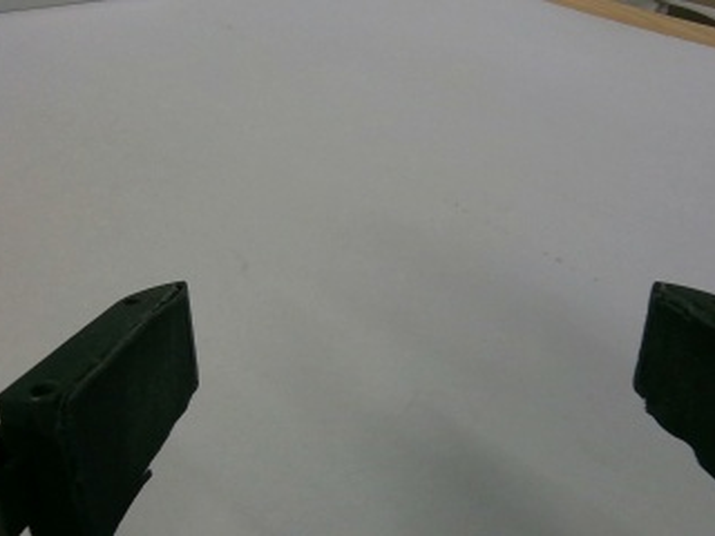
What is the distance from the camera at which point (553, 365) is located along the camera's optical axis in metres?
0.153

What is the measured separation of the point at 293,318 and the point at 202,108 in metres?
0.140

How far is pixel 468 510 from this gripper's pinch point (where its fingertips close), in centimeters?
6.0

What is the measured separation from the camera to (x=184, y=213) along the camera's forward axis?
0.647ft

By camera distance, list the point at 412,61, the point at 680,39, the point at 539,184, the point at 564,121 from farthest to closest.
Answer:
the point at 680,39 > the point at 412,61 > the point at 564,121 > the point at 539,184

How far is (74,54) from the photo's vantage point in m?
0.283

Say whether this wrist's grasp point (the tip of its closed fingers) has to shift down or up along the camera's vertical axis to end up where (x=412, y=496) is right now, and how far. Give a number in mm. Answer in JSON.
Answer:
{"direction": "down", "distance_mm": 54}

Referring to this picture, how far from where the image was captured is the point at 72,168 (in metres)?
0.216

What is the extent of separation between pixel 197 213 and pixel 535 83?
194mm

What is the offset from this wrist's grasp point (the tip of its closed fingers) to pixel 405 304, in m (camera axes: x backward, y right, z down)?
(-0.056, 0.005, 0.006)

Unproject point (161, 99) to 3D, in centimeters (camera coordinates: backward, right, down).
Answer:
(-25.3, -10.1, -8.7)

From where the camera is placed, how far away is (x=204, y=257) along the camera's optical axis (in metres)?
0.182

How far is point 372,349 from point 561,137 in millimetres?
151

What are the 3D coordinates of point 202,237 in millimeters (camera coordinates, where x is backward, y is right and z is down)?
(-189, -60, -12)

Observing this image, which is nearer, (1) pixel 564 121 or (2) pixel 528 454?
(2) pixel 528 454

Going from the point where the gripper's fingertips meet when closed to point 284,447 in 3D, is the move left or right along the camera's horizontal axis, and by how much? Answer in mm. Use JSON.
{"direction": "left", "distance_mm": 32}

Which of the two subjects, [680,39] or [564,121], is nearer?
[564,121]

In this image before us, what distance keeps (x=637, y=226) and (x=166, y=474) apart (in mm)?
191

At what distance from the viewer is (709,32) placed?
355mm

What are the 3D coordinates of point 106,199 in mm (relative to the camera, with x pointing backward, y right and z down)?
(-202, -103, -28)

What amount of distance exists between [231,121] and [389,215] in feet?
0.327

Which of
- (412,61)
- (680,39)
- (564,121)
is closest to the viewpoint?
(564,121)

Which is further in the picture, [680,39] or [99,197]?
[680,39]

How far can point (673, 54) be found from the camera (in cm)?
29.1

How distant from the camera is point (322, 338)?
0.523ft

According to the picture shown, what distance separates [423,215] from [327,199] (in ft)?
0.132

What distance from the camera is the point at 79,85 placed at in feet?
0.855
